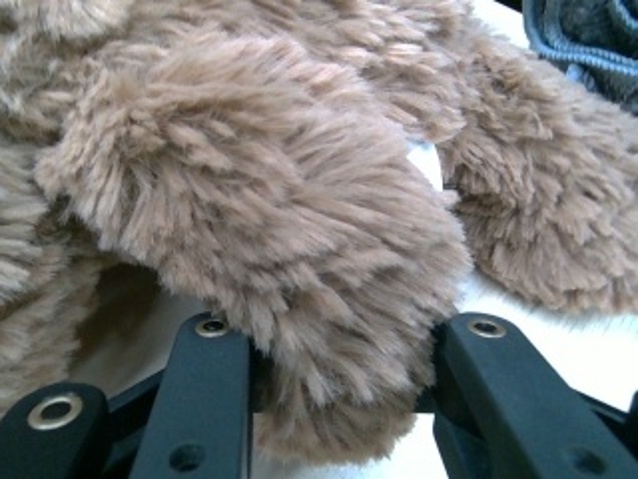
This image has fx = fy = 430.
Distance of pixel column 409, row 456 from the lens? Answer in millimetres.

120

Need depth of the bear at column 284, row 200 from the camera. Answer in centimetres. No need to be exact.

7

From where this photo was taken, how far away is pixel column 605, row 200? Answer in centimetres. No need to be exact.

14

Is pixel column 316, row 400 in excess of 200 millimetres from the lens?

nope

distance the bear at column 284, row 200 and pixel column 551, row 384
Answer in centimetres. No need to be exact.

5

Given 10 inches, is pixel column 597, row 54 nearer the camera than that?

yep

